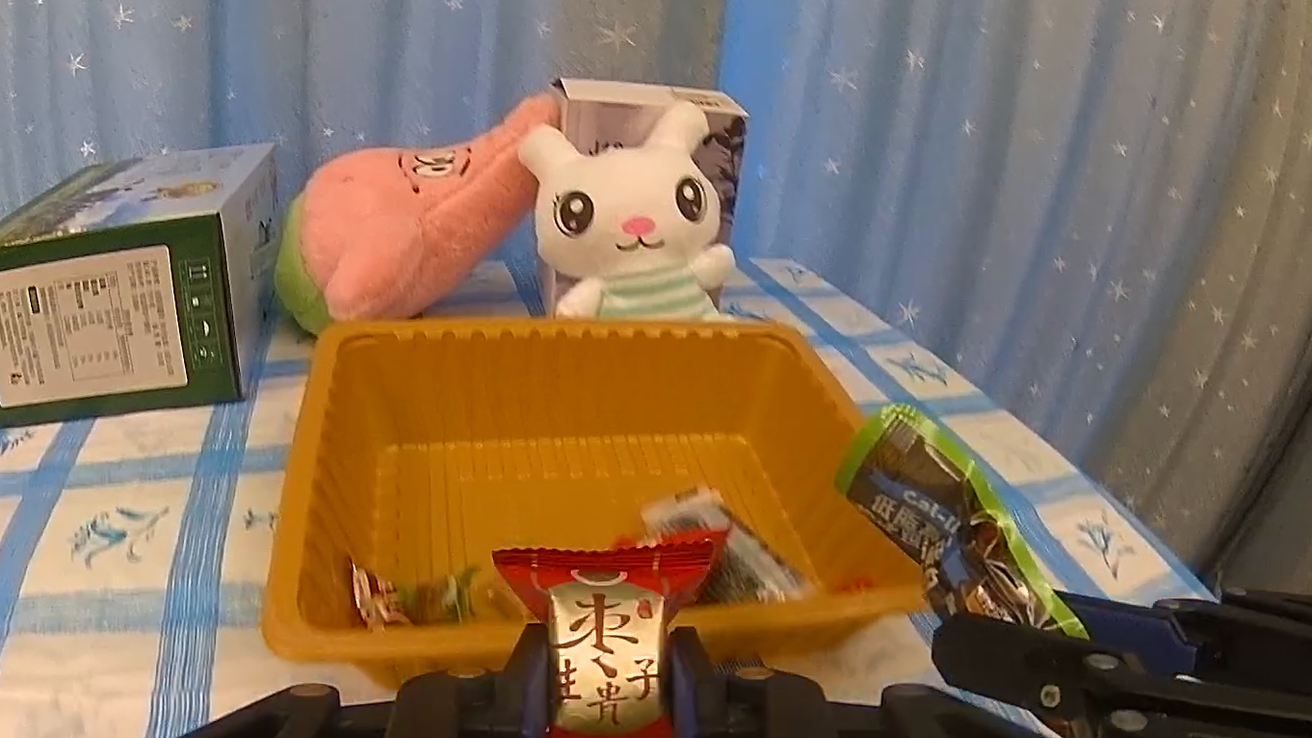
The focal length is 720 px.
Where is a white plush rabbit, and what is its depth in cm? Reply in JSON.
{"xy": [624, 220], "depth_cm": 42.9}
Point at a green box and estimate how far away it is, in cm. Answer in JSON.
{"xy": [121, 294], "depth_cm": 35.4}
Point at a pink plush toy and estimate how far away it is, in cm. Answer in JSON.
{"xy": [383, 228], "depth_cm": 44.5}
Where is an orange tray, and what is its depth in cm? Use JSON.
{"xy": [448, 442], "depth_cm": 39.5}
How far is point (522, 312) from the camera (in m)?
0.563
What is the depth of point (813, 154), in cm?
71.9
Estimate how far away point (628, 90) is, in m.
0.481
